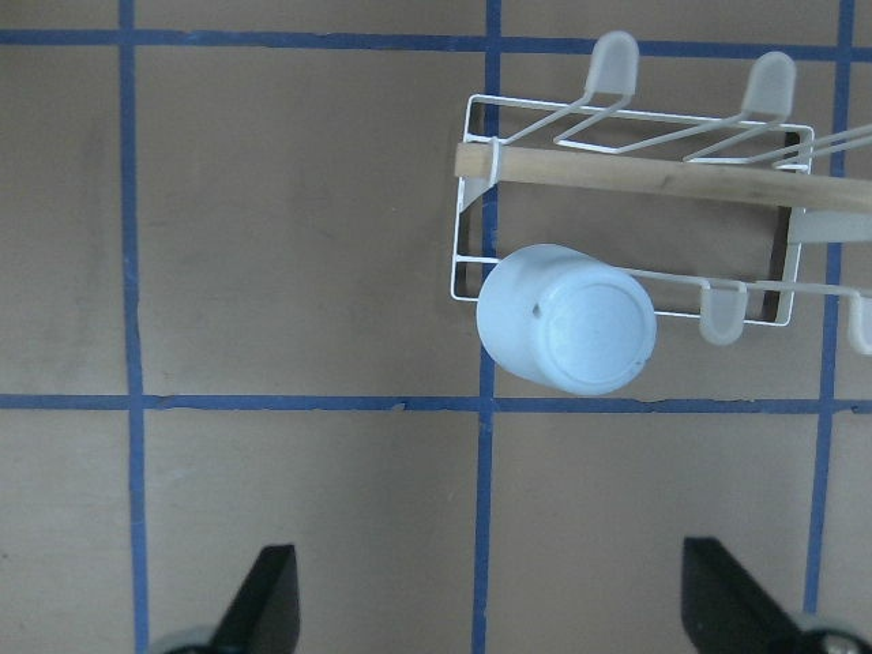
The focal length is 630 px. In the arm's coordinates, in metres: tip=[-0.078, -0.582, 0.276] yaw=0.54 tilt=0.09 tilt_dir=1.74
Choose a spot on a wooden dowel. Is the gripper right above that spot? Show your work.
Wooden dowel: at (525, 164)
Where the gripper would land: (445, 399)
Error right in the picture ≈ 0.027 m
Error up in the picture ≈ 0.118 m
Picture right, in the arm's axes = (cos(yaw), sin(yaw)) = (cos(0.54), sin(0.54)) = (0.858, 0.514)
Picture up, in the arm's axes = (-sin(yaw), cos(yaw)) = (-0.514, 0.858)
Move = error right × picture right + error up × picture up = 0.027 × (0.858, 0.514) + 0.118 × (-0.514, 0.858) = (-0.037, 0.115) m
Goal = tip + move = (-0.078, -0.582) + (-0.037, 0.115) = (-0.115, -0.467) m
Distance to move = √((-0.037)² + 0.115²) = 0.121 m
Lined up (within 0.02 m)? 0.121 ≥ 0.02, so no
